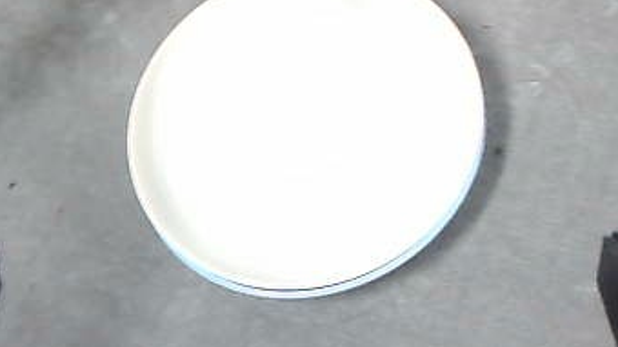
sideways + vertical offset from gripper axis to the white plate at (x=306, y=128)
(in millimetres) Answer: right 4, down 138
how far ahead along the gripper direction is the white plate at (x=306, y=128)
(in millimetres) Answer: 333
